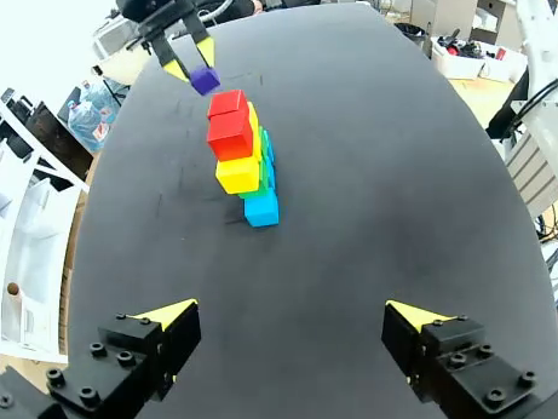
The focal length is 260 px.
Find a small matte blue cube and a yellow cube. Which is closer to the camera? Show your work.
Small matte blue cube: at (260, 211), depth ≈ 25.6 cm
Yellow cube: at (236, 174), depth ≈ 20.8 cm
Depths: 20.8 < 25.6
Answer: yellow cube
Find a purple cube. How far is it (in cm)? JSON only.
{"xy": [203, 79], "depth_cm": 28.1}
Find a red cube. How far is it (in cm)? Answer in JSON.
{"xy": [231, 138], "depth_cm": 19.1}
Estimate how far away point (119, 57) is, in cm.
109.9
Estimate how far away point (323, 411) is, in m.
0.183
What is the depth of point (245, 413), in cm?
18.9
